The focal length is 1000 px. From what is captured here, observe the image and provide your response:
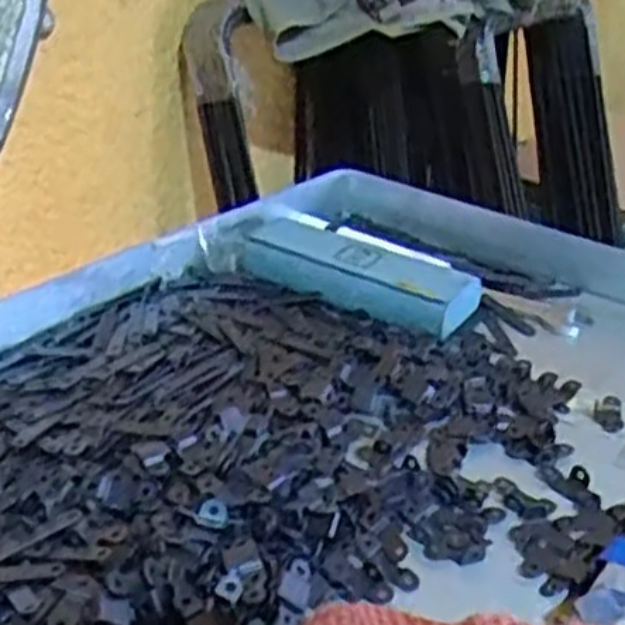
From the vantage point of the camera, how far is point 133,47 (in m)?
1.512

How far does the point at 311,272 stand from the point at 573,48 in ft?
3.749

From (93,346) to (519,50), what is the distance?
1.357m

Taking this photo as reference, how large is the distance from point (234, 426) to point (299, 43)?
1075mm

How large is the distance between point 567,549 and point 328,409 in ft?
0.500

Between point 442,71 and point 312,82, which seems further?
point 312,82

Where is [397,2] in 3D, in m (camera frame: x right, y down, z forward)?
(0.121, -0.440, 1.420)

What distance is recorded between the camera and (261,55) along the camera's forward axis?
1.701 m

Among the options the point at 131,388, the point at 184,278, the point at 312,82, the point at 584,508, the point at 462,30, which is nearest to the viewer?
the point at 584,508

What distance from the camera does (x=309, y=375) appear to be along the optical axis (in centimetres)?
57.1

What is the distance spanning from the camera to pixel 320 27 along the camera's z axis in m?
1.465

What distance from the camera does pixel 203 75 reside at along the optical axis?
4.981 feet

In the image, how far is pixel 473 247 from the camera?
74.0 cm

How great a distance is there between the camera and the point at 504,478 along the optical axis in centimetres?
49.5

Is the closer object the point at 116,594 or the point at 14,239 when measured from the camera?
the point at 116,594

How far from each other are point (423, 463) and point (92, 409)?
0.175 meters

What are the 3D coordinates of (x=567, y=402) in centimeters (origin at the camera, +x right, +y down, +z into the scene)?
(14.8, 5.2, 56.8)

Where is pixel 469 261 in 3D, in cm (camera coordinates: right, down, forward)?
(11.6, -3.8, 73.6)

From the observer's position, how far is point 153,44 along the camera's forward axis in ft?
5.014

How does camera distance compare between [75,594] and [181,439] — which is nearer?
[75,594]

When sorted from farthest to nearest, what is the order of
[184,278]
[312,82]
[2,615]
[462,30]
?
[312,82]
[462,30]
[184,278]
[2,615]

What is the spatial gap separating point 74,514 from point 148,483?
1.44 inches

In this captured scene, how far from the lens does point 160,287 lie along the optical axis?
0.672m
